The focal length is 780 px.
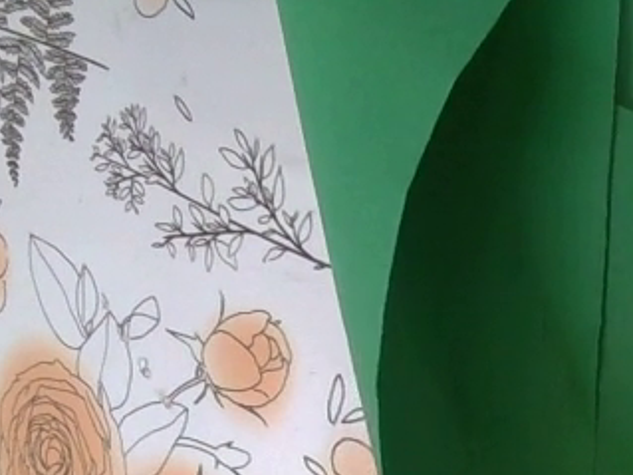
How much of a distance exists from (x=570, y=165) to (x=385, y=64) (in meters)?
0.03

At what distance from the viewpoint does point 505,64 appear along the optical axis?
9.5 centimetres

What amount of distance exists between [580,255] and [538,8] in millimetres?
30

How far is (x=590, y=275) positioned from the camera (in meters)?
0.09

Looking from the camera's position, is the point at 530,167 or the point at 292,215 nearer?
the point at 530,167

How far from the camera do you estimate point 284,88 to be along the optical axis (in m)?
0.12

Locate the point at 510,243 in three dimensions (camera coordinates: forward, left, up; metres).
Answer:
(0.095, -0.024, -0.001)

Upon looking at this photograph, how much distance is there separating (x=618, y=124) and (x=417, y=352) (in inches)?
1.46

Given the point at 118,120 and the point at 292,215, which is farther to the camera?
the point at 118,120

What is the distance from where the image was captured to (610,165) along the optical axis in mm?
88

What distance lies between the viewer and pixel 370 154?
0.10m

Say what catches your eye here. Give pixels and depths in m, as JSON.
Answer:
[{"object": "sheet", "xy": [520, 293], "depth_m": 0.095}]

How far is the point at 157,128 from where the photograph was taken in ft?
0.47

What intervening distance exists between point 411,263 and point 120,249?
6.8cm

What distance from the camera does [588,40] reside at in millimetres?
89

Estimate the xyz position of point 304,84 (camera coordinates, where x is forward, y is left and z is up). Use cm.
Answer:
(11.7, 0.1, 2.2)

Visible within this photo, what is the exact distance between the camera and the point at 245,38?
13.0 cm
